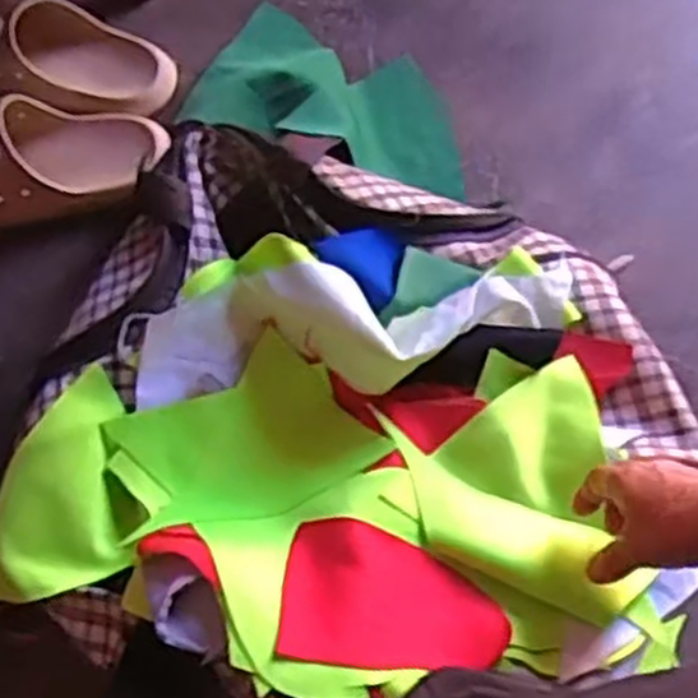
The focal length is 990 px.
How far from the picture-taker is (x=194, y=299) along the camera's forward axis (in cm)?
72.4

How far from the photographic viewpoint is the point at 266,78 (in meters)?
0.850

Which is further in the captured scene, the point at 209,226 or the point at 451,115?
the point at 451,115

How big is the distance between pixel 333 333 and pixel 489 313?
0.373ft

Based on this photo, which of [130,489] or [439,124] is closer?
[130,489]

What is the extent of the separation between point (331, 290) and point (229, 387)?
105 mm

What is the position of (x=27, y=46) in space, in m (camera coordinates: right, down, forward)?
(-0.271, -0.255, 0.838)

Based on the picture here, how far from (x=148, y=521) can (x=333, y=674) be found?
171mm

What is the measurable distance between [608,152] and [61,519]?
539 millimetres

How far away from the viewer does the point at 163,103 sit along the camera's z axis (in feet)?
2.797

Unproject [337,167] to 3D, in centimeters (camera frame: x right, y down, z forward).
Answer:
(-0.9, -13.5, 74.2)

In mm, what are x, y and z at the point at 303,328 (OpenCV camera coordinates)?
(-33, -14, 707)

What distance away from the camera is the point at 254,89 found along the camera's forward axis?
84.9cm

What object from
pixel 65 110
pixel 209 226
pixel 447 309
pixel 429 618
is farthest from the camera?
pixel 65 110

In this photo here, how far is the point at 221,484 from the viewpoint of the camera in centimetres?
68.1

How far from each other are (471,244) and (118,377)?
28.4cm

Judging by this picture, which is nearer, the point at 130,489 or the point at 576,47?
the point at 130,489

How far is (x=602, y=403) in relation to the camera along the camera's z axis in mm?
716

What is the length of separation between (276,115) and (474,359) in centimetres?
29.1

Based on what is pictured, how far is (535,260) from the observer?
742mm

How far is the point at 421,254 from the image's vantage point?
72.7 centimetres

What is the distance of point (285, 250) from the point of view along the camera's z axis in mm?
698

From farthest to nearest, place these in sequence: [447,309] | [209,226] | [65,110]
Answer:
[65,110] → [209,226] → [447,309]
